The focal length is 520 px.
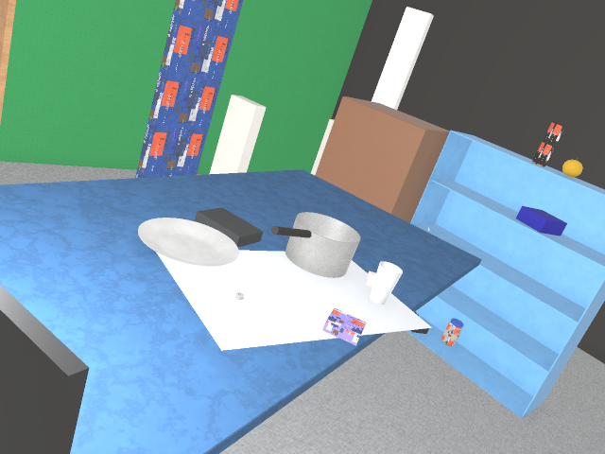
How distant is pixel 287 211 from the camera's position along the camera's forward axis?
1894 millimetres

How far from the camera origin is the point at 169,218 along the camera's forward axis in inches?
56.20

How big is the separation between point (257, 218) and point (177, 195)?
10.71 inches

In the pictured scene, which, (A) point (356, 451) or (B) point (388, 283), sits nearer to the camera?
(B) point (388, 283)

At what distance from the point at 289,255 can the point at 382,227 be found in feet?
2.312

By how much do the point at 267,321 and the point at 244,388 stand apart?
0.245 m

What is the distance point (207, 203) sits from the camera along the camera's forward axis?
5.570ft

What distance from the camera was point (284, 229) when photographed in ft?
4.304

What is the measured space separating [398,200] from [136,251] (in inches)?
56.44

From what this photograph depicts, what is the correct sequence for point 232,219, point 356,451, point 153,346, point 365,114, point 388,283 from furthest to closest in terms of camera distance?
point 365,114
point 356,451
point 232,219
point 388,283
point 153,346

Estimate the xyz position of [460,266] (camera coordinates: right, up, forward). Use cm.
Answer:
(60.4, -15.0, 196.8)

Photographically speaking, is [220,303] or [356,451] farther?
[356,451]

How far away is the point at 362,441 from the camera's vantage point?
1804 millimetres

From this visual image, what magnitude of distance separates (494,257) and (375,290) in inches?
54.95

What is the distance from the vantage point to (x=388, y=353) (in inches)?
94.95

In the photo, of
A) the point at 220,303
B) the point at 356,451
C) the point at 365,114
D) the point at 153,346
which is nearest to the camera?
the point at 153,346

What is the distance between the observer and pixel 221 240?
142.7 cm

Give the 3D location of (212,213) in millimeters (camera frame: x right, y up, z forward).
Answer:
(-269, 41, 1538)

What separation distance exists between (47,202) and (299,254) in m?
0.677

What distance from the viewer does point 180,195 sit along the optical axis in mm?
1687

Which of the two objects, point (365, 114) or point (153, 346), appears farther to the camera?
point (365, 114)

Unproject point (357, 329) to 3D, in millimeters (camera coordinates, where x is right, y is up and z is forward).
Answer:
(128, -237, 1192)

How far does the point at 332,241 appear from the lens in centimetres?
142.5
